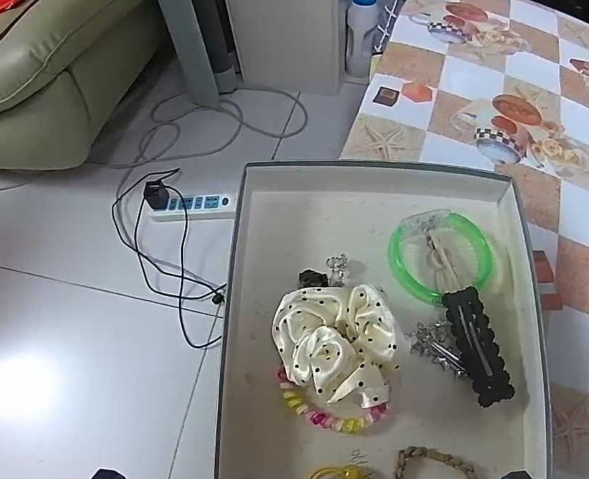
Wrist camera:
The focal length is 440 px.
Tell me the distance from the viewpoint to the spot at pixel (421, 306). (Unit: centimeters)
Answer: 30.4
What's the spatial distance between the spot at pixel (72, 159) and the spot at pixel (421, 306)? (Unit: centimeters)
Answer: 94.6
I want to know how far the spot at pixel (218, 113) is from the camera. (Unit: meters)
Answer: 1.207
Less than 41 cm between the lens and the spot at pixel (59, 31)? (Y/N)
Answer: N
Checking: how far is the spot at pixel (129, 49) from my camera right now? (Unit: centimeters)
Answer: 97.1
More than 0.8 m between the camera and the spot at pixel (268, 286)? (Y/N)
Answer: N
